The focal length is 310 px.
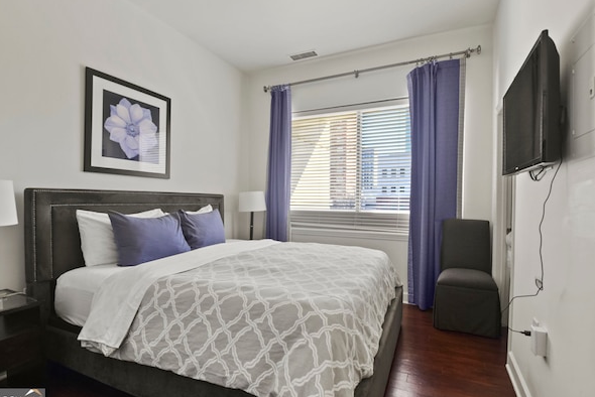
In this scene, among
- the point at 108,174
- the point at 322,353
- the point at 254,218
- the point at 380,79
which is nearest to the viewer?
the point at 322,353

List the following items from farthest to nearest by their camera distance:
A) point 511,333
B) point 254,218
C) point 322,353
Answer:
point 254,218 → point 511,333 → point 322,353

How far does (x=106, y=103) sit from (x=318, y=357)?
2630mm

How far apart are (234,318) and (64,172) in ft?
6.17

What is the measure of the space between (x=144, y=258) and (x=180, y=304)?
788mm

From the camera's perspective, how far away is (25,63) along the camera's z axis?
2128 mm

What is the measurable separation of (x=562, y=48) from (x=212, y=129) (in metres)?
3.38

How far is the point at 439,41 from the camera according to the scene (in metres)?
3.31

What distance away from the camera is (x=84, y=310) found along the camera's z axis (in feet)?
6.49

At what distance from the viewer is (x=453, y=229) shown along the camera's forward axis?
3.12 meters

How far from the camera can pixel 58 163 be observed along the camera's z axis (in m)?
2.33

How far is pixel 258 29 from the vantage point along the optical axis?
328 cm

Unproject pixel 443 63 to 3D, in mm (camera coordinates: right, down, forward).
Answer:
(1569, -1447, 3240)

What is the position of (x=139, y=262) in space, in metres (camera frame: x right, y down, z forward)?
(-1.12, 0.46, 2.22)

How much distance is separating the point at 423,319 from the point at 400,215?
1.15m

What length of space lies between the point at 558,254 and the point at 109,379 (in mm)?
2404

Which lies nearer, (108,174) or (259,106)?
(108,174)

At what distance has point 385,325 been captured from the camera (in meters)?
2.02

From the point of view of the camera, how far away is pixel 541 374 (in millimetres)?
1533

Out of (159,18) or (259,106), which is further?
(259,106)

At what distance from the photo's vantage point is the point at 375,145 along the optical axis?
3725 millimetres

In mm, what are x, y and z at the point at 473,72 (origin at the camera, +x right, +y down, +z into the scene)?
(1860, -1337, 3177)

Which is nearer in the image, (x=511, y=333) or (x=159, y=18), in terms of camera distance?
(x=511, y=333)
